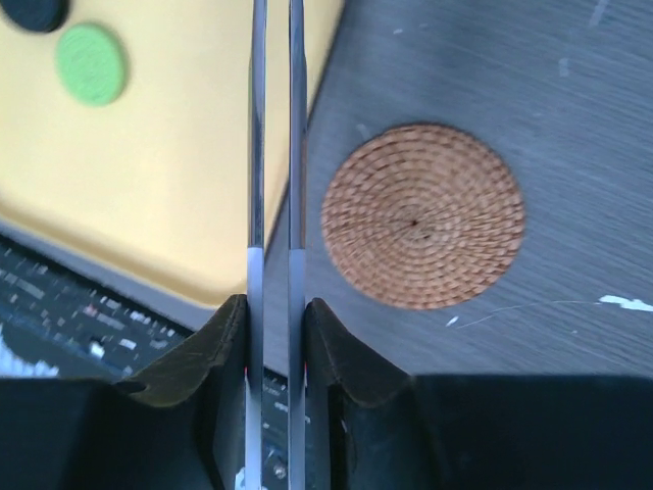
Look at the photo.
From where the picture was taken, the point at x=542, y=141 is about 22.7 cm away.
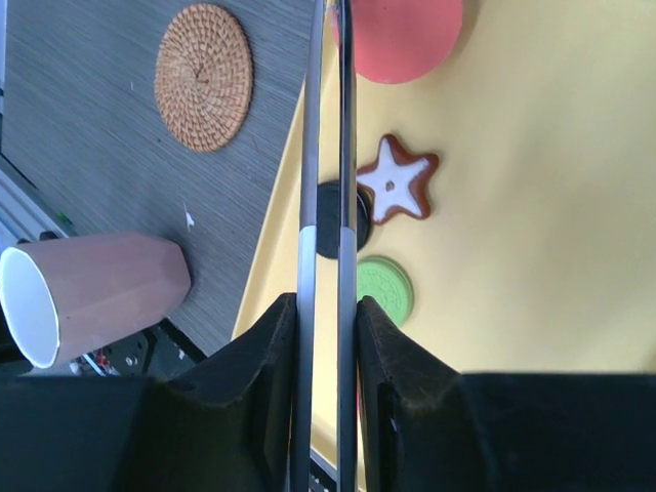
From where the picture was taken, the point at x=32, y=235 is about 51.1 cm away.
